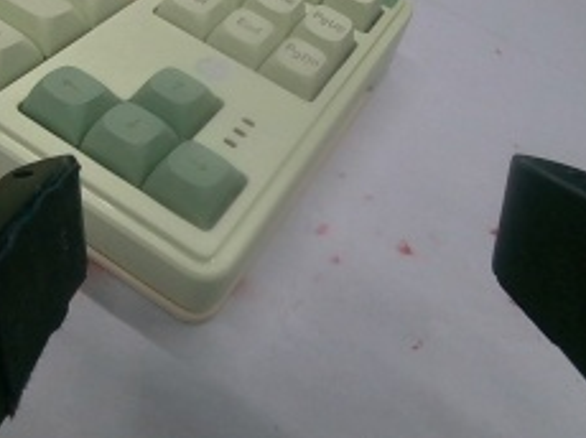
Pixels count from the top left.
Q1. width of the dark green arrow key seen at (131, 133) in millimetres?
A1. 17 mm.

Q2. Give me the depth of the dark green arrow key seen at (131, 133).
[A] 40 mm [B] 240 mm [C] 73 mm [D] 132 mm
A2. D

